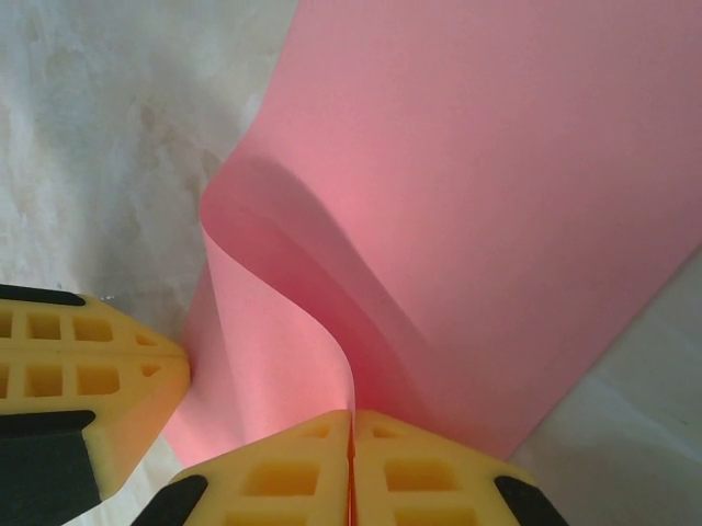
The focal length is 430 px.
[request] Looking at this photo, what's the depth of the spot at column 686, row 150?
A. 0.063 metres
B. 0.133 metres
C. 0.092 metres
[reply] A. 0.063 metres
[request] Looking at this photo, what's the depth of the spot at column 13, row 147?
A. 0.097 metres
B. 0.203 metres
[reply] B. 0.203 metres
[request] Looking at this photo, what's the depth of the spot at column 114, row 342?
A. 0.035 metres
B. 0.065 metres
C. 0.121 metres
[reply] C. 0.121 metres
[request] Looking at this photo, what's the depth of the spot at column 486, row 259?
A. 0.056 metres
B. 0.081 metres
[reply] B. 0.081 metres
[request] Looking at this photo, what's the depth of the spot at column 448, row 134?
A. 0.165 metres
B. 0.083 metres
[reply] B. 0.083 metres
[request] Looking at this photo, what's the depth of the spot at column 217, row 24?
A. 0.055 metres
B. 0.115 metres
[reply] B. 0.115 metres
